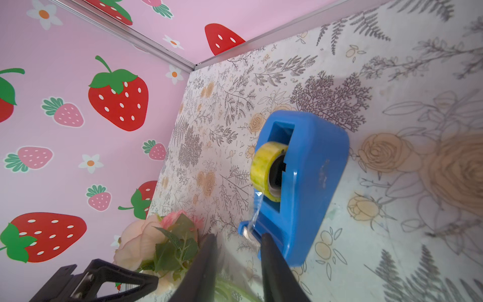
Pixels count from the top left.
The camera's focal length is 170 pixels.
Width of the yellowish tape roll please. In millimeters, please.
23 millimetres
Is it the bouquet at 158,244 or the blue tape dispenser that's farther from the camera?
the bouquet
